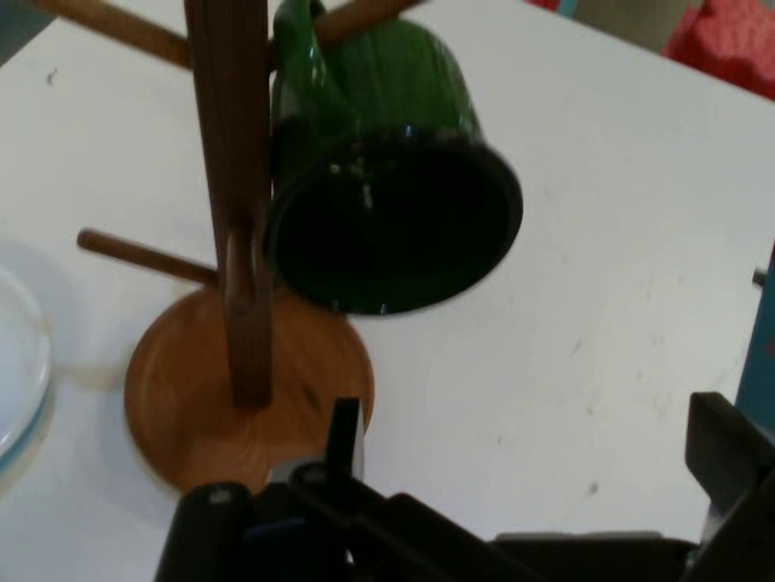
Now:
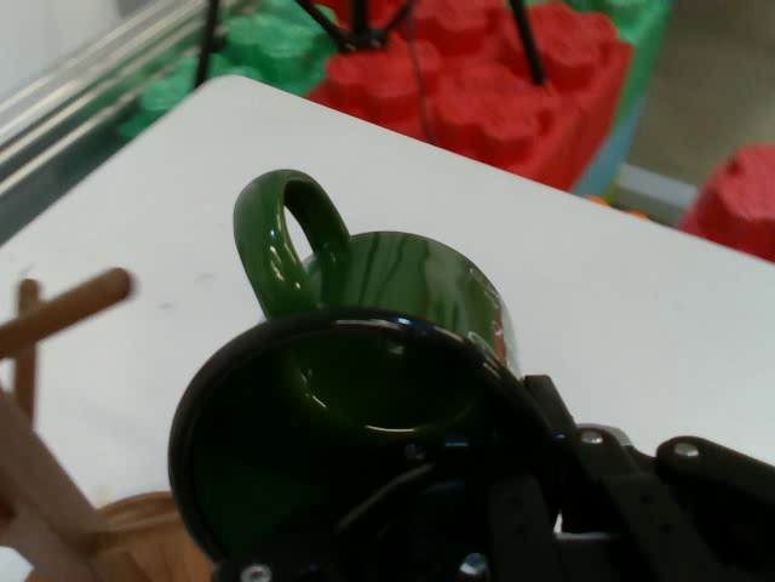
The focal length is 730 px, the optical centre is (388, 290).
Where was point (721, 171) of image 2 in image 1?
[696, 18]
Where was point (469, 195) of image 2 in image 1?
[485, 23]
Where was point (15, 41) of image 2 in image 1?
out of view
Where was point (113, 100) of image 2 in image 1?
out of view
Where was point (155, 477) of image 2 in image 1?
hidden
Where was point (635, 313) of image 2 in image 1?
[643, 134]
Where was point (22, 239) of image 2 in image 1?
[39, 45]
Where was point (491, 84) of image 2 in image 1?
out of view
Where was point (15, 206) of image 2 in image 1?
out of view
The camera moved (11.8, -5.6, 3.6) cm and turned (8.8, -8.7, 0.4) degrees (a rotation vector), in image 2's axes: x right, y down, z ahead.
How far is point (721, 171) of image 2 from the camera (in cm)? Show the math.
Same point in image 1: (696, 18)
Lens distortion: small
Without the rotation = (696, 18) rotated by (-8.8, 8.7, -0.4) degrees = (817, 121)
Shift in x = 817 - 721 = 96 px
Pixels from centre = 817 - 388 = 429 px
Depth = (focal length * move right - pixels from centre * move ahead) / shift = (730 * 11.8 - 429 * 3.6) / 96 = (8614 - 1544.4) / 96 = 7069.6 / 96 = 73.6 cm
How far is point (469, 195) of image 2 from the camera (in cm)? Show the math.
Same point in image 1: (485, 23)
Lens distortion: small
Without the rotation = (485, 23) rotated by (-8.8, 8.7, -0.4) degrees = (593, 137)
Shift in x = 593 - 469 = 124 px
Pixels from centre = 593 - 388 = 205 px
Depth = (focal length * move right - pixels from centre * move ahead) / shift = (730 * 11.8 - 205 * 3.6) / 124 = (8614 - 738) / 124 = 7876 / 124 = 63.5 cm
